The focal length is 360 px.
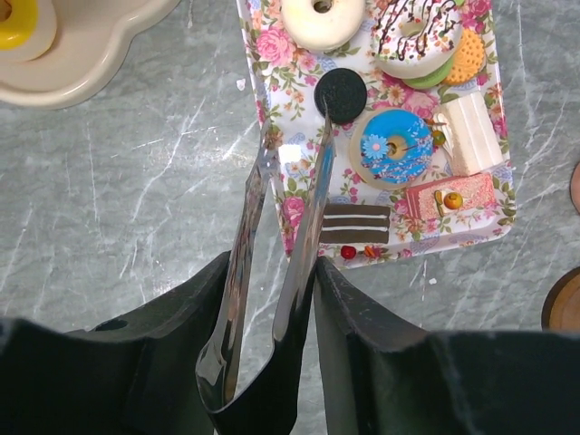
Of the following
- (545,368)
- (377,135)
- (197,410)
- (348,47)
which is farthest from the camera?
(348,47)

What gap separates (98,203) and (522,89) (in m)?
0.407

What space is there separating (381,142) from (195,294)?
229 mm

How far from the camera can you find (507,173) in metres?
0.317

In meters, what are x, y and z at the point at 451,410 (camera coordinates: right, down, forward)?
(0.014, 0.017, 0.031)

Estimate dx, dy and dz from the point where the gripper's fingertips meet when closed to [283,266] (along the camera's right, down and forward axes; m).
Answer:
(0.001, 0.027, 0.188)

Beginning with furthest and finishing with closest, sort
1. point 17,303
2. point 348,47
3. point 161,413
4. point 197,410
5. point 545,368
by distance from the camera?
1. point 17,303
2. point 348,47
3. point 197,410
4. point 161,413
5. point 545,368

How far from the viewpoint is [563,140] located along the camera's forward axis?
330 millimetres

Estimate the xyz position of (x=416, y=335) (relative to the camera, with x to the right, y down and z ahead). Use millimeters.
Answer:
(26, 23, 71)

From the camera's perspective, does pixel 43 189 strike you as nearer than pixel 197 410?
No

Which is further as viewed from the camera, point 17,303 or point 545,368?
point 17,303

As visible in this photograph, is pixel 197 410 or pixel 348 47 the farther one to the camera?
pixel 348 47

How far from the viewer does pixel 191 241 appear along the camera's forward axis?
333mm

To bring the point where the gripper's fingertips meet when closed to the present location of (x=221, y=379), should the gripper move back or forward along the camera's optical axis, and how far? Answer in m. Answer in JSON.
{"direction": "back", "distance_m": 0.033}

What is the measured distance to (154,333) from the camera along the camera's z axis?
69mm

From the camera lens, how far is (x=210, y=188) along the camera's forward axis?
0.328 m

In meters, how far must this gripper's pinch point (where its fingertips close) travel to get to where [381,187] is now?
0.187

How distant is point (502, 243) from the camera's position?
33.9 cm

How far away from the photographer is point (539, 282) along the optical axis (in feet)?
1.129

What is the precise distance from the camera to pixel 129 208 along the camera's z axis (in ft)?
1.079

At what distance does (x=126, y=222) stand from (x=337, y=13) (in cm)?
25.9

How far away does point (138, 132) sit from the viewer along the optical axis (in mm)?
322

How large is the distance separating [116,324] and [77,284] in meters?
0.309

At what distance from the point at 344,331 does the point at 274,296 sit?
0.274 meters

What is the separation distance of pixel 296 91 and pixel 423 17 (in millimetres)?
115

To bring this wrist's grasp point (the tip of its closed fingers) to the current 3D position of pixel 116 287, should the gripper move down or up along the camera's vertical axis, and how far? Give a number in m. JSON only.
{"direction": "down", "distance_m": 0.047}

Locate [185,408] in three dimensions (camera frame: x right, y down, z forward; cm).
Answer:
(-2.3, 4.2, 7.9)
